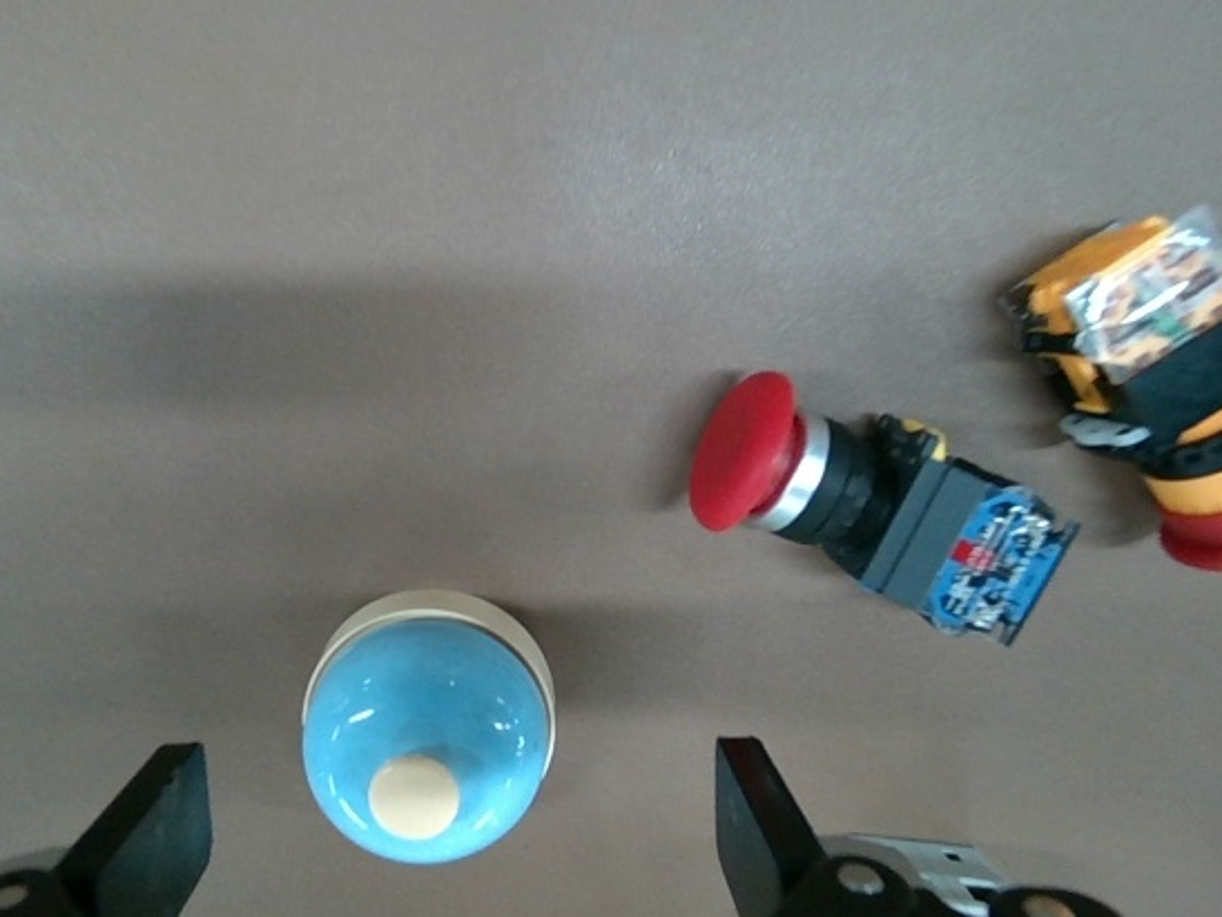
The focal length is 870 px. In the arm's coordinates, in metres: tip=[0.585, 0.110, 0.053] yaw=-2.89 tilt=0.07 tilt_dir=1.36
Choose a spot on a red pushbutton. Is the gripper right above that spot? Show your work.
Red pushbutton: at (868, 507)
Where the gripper would land: (472, 684)
Offset right in the image ≈ 0.088 m
Offset up in the image ≈ 0.039 m
Image right, in the arm's axes = (cos(yaw), sin(yaw)) = (cos(-2.89), sin(-2.89)) = (-0.969, -0.249)
Image up, in the arm's axes = (-sin(yaw), cos(yaw)) = (0.249, -0.969)
Move = offset right * image right + offset up * image up = 0.088 * (-0.969, -0.249) + 0.039 * (0.249, -0.969) = (-0.076, -0.060) m
Goal = tip + move = (0.585, 0.110) + (-0.076, -0.060) = (0.509, 0.050) m
Distance to move = sqrt((-0.076)^2 + (-0.060)^2) = 0.097 m
Lined up (within 0.02 m)? 0.097 >= 0.02, so no
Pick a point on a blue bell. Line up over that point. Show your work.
Blue bell: at (427, 726)
Where the gripper would land: (472, 684)
Offset right in the image ≈ -0.010 m
Offset up in the image ≈ -0.007 m
Image right, in the arm's axes = (cos(yaw), sin(yaw)) = (cos(-2.89), sin(-2.89)) = (-0.969, -0.249)
Image up, in the arm's axes = (-sin(yaw), cos(yaw)) = (0.249, -0.969)
Move = offset right * image right + offset up * image up = -0.010 * (-0.969, -0.249) + (-0.007) * (0.249, -0.969) = (0.008, 0.009) m
Goal = tip + move = (0.585, 0.110) + (0.008, 0.009) = (0.593, 0.119) m
Distance to move = sqrt(0.008^2 + 0.009^2) = 0.012 m
Lined up before moving (within 0.02 m)? 0.012 < 0.02, so yes
